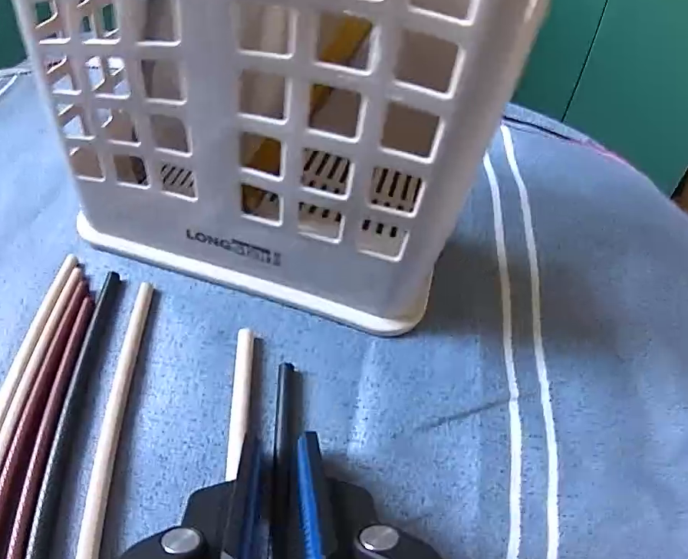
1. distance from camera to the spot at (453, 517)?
Approximately 11.8cm.
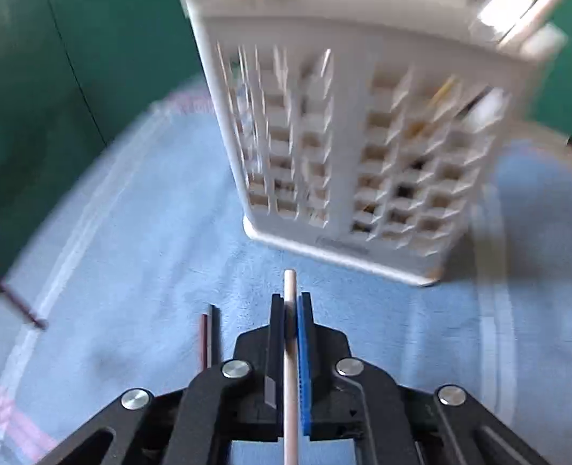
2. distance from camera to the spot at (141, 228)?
Approximately 23.4cm.
